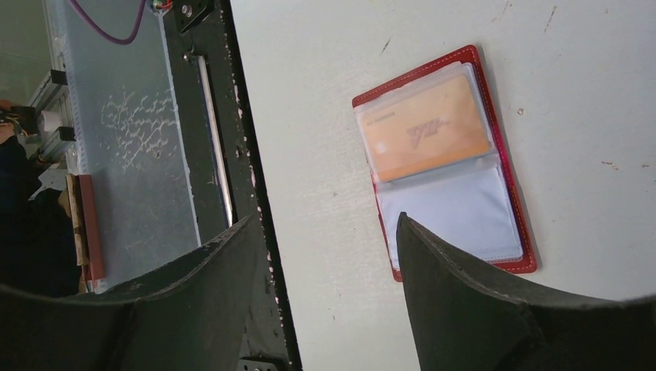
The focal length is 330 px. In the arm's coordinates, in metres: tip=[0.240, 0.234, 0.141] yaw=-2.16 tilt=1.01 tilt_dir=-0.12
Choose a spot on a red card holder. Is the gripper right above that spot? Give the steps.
Red card holder: pixel (466, 56)
Going straight down, the gripper lands at: (422, 203)
Offset right in the picture ≈ 0.029 m
Offset up in the picture ≈ 0.105 m
Picture right, in the arm's axes = (cos(yaw), sin(yaw)) = (cos(-2.16), sin(-2.16)) = (-0.556, -0.831)
Picture up, in the arm's axes = (-sin(yaw), cos(yaw)) = (0.831, -0.556)
Move = offset right × picture right + offset up × picture up = 0.029 × (-0.556, -0.831) + 0.105 × (0.831, -0.556) = (0.071, -0.082) m
New position = tip + move = (0.240, 0.234) + (0.071, -0.082) = (0.311, 0.152) m
Length of the move = √(0.071² + (-0.082)²) = 0.108 m
Lined up (within 0.02 m)? 0.108 ≥ 0.02, so no
